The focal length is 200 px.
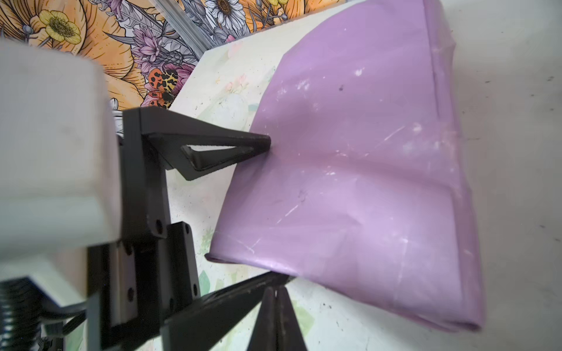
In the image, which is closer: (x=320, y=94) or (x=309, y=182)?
(x=309, y=182)

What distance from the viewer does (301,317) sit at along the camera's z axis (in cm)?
16.3

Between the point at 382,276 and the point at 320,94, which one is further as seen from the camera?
the point at 320,94

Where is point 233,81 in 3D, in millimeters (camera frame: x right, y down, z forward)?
(-90, -209, 418)

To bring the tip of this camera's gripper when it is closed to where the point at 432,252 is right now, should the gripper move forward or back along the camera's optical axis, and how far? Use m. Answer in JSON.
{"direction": "back", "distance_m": 0.024}

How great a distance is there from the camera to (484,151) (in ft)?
0.461

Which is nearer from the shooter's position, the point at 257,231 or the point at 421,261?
the point at 421,261

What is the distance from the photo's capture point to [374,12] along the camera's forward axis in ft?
0.479

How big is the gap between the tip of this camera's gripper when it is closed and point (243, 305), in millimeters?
15

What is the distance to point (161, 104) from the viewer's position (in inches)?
24.65

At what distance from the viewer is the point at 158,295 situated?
10.0 cm

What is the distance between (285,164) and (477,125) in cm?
15.1

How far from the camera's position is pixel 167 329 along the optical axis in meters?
0.082

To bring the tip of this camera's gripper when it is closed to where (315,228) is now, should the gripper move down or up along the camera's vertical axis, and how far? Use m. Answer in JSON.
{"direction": "up", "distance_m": 0.031}

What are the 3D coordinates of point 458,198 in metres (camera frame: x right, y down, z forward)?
(0.068, 0.004, 0.073)

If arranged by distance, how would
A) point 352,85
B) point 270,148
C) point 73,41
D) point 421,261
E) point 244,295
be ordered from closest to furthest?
point 421,261
point 244,295
point 352,85
point 270,148
point 73,41

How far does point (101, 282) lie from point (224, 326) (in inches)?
2.20

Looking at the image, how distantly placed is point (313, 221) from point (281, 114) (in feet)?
0.312

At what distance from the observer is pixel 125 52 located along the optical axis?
21.21 inches

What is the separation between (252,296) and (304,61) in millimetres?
175

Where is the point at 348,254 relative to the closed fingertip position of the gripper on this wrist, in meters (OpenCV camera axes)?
(0.033, -0.023, -0.009)

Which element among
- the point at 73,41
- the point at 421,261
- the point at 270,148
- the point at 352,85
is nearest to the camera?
the point at 421,261

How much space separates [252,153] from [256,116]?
0.147 ft

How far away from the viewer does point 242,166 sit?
0.159 meters

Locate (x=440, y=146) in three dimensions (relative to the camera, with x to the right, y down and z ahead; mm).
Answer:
(72, -16, 86)

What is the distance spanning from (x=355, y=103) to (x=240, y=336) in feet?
0.682

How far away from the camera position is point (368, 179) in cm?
9.3
